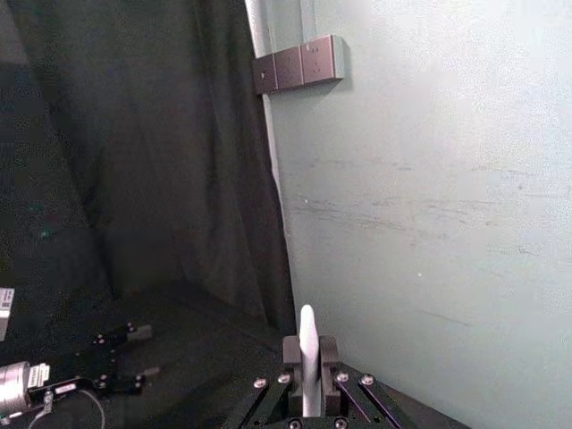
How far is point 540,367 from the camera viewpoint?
2.147 feet

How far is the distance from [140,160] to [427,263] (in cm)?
72.5

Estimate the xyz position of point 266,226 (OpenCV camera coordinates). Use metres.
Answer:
(-0.054, 0.033, 1.019)

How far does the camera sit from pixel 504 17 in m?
0.550

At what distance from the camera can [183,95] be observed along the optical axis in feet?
2.924

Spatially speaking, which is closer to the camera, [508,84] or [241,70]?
[508,84]

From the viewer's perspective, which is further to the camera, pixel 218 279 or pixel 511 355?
pixel 218 279

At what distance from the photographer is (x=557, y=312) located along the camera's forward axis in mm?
611

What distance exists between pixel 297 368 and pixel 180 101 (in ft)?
2.857

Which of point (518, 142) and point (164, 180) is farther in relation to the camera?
point (164, 180)

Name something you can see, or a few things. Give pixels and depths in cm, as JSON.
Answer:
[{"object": "black curtain", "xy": [135, 161], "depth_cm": 87.8}]

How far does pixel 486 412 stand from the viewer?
759 millimetres

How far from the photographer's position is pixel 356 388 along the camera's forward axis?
12.9 cm

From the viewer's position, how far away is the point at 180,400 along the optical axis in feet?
1.794

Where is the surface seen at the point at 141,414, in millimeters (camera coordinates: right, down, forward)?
(-218, 302, 528)

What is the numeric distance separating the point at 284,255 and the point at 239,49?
57.9 cm

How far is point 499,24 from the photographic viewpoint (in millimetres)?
557

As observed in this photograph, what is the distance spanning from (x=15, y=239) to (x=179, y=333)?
1.372 ft
